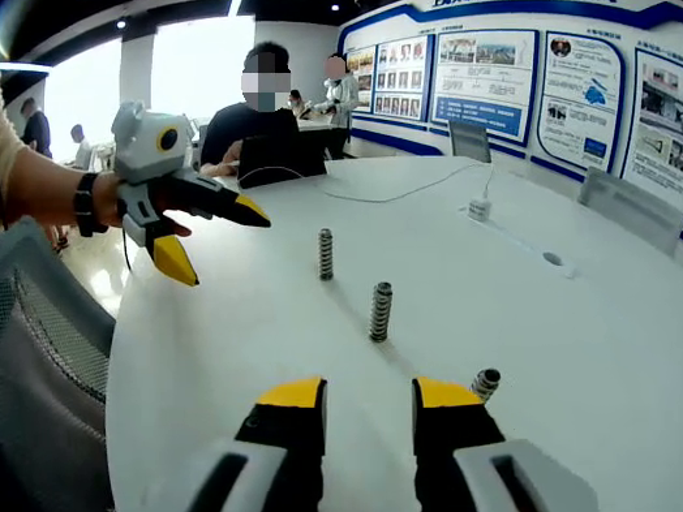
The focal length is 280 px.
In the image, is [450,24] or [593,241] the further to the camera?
[450,24]

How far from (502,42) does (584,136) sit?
1.087 m

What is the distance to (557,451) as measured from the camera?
0.115 meters

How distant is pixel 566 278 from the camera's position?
30.5 centimetres

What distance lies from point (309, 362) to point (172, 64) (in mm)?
4817

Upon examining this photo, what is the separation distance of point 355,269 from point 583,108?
2107mm

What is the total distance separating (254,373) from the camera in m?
0.199

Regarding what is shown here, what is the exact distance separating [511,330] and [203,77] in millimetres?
4765

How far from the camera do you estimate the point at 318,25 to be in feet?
11.537

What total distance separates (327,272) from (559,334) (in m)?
0.270

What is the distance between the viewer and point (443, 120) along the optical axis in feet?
7.984

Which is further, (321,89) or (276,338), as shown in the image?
(321,89)

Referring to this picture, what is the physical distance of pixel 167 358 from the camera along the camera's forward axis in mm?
199

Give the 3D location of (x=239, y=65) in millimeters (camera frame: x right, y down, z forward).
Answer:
(-1725, -2993, 3396)

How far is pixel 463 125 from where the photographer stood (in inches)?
68.19

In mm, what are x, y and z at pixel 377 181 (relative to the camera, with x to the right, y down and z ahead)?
(85, -181, 647)

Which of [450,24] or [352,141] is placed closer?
[450,24]

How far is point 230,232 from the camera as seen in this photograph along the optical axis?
1.343 feet

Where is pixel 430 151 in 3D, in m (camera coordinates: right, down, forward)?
(0.962, -1.150, 2.747)

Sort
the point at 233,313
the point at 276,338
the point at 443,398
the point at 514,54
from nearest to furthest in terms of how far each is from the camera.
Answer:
the point at 443,398, the point at 276,338, the point at 233,313, the point at 514,54

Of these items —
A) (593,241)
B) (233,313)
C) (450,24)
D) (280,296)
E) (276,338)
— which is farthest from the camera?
(450,24)

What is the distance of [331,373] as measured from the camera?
7.98 inches

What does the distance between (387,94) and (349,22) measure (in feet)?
6.137
